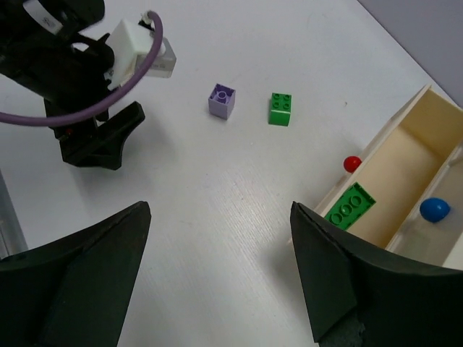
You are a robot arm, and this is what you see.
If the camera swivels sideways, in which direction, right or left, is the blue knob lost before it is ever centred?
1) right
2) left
2

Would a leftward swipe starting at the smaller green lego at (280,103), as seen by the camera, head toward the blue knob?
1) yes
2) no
2

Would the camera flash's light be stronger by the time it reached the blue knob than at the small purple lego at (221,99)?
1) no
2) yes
2

